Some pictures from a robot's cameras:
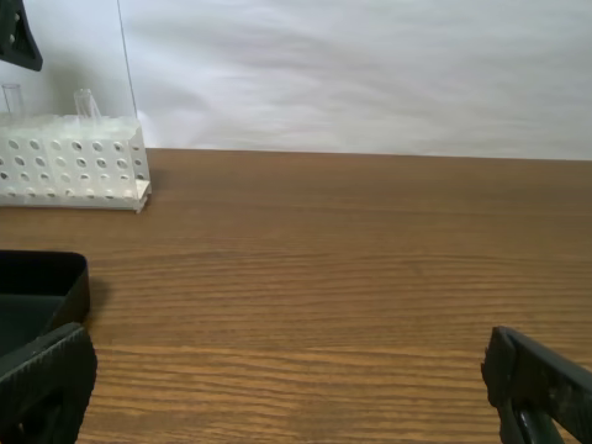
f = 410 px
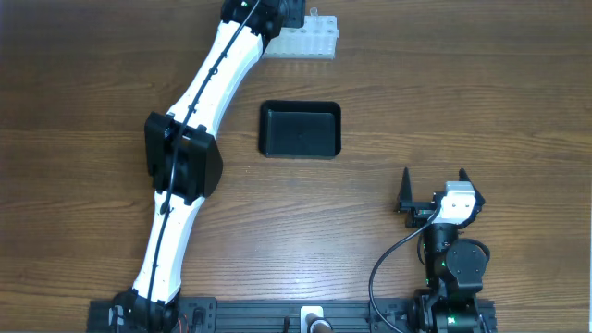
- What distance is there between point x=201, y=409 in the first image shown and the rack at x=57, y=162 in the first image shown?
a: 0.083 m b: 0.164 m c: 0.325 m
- c
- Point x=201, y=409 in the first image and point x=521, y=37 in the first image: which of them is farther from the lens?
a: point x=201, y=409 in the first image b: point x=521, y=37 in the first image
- b
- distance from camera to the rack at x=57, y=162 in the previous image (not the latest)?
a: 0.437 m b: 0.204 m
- a
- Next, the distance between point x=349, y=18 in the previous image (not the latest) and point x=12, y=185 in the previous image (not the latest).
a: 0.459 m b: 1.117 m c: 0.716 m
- a
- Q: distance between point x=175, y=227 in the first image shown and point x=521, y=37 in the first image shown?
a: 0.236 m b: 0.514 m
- b
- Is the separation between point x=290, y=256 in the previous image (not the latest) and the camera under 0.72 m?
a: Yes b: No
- a
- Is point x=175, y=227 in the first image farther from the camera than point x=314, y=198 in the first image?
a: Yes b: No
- b
